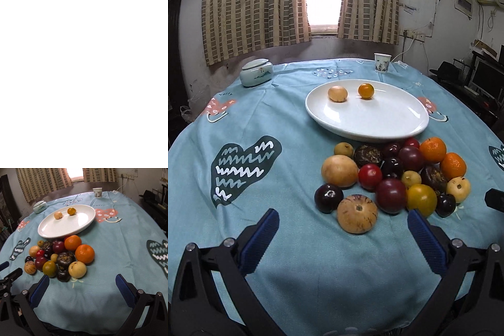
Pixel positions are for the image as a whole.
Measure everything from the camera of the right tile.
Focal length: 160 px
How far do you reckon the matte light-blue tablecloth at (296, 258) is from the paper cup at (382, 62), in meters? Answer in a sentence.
The paper cup at (382, 62) lies at a distance from the matte light-blue tablecloth at (296, 258) of about 0.680 m.
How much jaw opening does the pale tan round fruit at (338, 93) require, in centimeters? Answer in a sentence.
The width across the pale tan round fruit at (338, 93) works out to 4.5 cm.
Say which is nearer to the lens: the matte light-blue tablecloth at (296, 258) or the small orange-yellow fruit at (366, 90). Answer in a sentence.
When the matte light-blue tablecloth at (296, 258) and the small orange-yellow fruit at (366, 90) are compared by distance to the camera, the closer is the matte light-blue tablecloth.
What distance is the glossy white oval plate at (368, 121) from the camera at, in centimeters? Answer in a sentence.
In this image, the depth of the glossy white oval plate at (368, 121) is roughly 29.8 cm.
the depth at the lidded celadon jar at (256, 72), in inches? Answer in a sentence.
Seen from the camera, the lidded celadon jar at (256, 72) lies at a depth of 17.0 in.
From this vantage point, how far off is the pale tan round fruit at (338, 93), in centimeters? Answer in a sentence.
Looking through the camera, the pale tan round fruit at (338, 93) is about 33.1 cm away.
